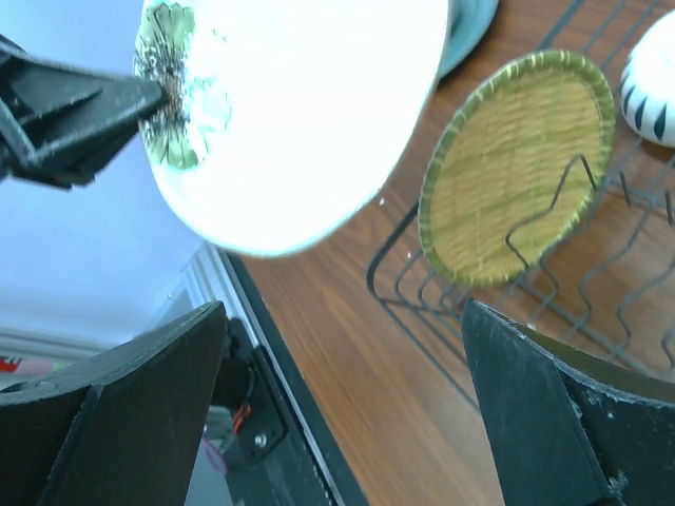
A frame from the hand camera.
the spot at pixel (516, 368) depth (from camera) (m)	0.102
the spot at pixel (495, 397)/the spot at pixel (410, 42) closer to camera	spot at pixel (495, 397)
the spot at pixel (540, 140) distance to camera (m)	0.304
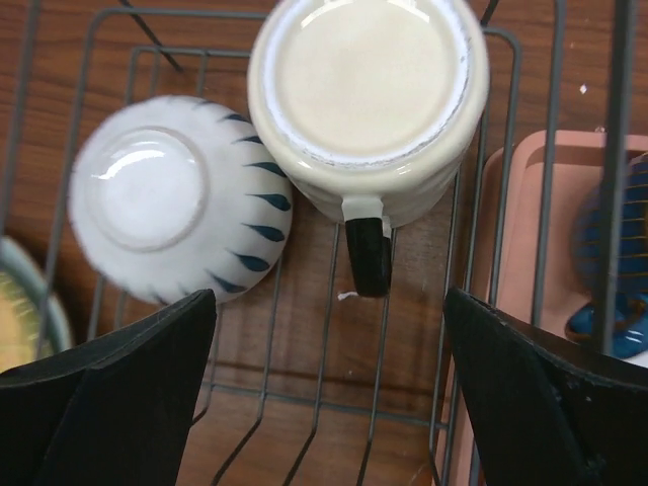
the spot at pixel (477, 59) depth (from camera) (m)	0.128
the spot at pixel (597, 426)/the spot at pixel (93, 170) closer to camera	spot at pixel (597, 426)
the spot at pixel (159, 179) distance to camera (m)	0.173
